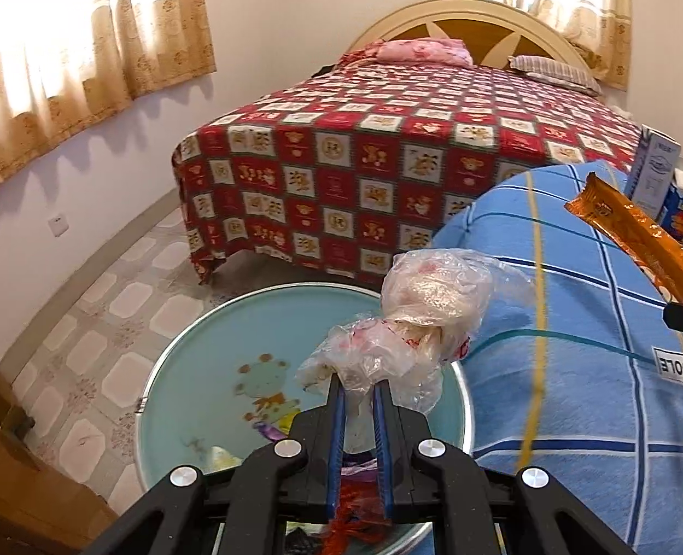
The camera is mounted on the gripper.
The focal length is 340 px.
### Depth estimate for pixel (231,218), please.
approx. 99.0 centimetres

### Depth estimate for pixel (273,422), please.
approx. 34.6 centimetres

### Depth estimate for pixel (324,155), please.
approx. 73.6 centimetres

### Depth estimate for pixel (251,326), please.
approx. 28.5 centimetres

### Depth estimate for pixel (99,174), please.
approx. 127.0 centimetres

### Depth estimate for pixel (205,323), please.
approx. 25.5 centimetres

